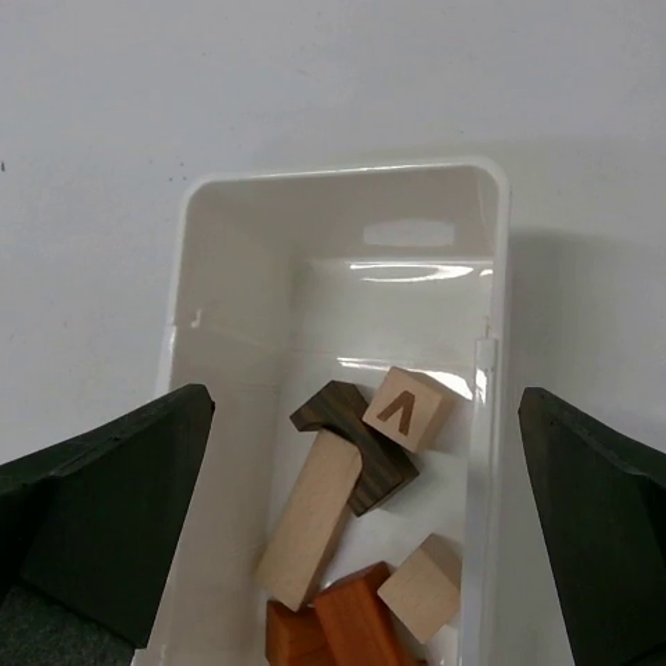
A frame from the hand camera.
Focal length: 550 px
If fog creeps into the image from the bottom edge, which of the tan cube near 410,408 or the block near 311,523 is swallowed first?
the block
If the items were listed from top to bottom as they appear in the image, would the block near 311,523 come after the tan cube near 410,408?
yes
